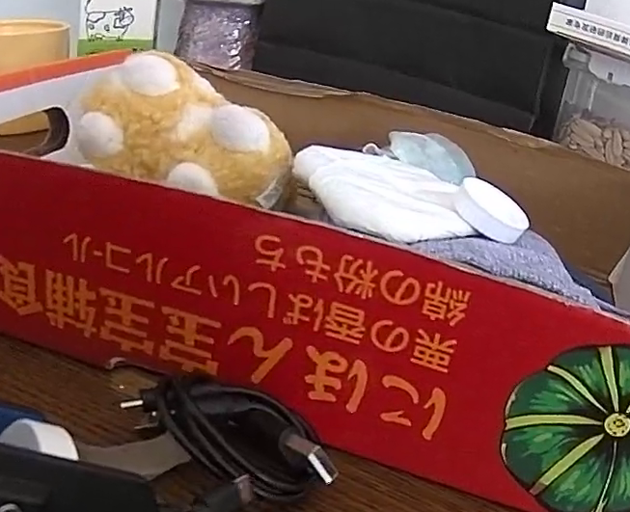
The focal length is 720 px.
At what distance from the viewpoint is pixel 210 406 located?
0.635 feet

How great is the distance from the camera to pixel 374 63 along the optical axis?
58.6 centimetres

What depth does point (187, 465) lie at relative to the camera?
0.635 feet

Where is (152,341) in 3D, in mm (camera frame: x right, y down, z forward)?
(-50, 26, 218)

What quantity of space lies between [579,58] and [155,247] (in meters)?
0.404

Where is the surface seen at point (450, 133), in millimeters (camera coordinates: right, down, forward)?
(73, -69, 390)

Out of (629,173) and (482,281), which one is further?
(629,173)

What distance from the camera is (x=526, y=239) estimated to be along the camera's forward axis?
27.7 centimetres

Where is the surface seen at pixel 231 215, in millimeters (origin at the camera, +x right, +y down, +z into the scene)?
(-22, -11, 192)

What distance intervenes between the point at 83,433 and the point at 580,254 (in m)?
0.294

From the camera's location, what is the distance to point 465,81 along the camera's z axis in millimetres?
551

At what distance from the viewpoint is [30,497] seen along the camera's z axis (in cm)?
10.2

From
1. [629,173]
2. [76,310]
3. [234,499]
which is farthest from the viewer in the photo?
[629,173]

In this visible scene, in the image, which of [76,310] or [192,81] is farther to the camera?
[192,81]

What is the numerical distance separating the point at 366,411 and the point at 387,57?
0.434m

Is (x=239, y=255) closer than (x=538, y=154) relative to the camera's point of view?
Yes

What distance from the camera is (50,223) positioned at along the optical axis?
0.213 m

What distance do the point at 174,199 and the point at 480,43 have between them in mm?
408

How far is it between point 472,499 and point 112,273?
0.129 meters

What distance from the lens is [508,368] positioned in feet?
0.603

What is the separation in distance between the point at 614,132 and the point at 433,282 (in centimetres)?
38.3

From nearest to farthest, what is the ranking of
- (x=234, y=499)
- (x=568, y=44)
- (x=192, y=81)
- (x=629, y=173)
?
(x=234, y=499) < (x=192, y=81) < (x=629, y=173) < (x=568, y=44)

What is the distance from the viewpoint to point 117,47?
25.47 inches
